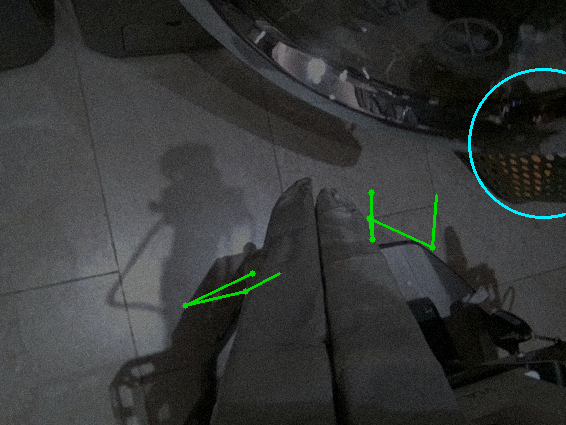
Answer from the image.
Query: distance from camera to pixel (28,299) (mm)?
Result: 845mm
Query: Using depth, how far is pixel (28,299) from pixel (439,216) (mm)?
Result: 833mm
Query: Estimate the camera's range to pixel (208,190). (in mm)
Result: 930mm
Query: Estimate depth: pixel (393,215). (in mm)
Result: 1030mm
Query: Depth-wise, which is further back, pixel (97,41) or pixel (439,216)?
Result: Pixel (439,216)
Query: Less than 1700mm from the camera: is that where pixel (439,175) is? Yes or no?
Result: Yes
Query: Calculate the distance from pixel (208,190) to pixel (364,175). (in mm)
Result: 325mm
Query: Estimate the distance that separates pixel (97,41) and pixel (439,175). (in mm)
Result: 722mm
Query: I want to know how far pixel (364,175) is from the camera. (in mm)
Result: 1018mm
